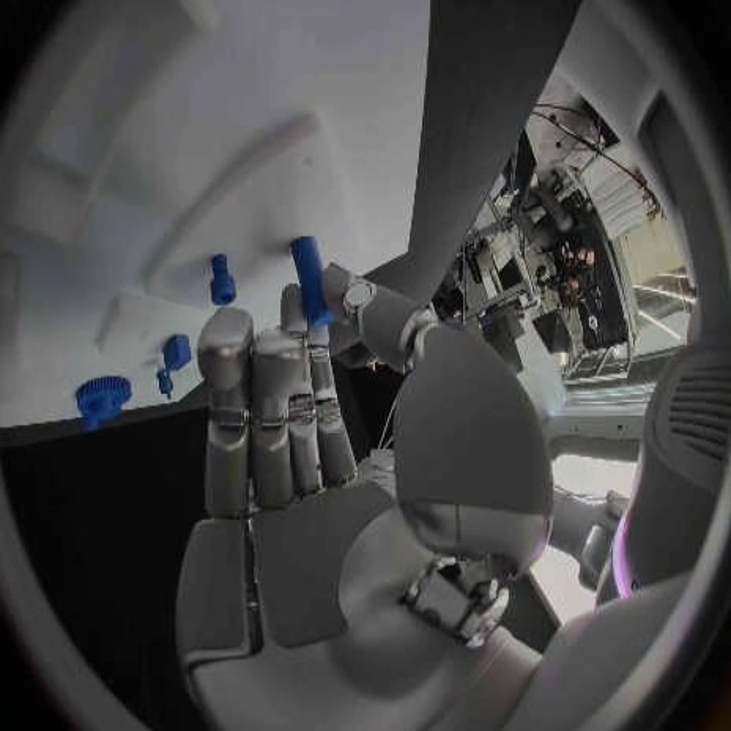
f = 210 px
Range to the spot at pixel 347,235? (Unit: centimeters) 14.3 centimeters
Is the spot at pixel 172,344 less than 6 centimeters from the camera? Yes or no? No
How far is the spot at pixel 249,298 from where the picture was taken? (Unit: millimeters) 149 millimeters
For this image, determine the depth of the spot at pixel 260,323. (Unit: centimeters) 20.4 centimeters
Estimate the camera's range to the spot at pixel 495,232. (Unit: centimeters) 101.9 centimeters
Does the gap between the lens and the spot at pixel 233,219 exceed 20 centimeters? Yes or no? No
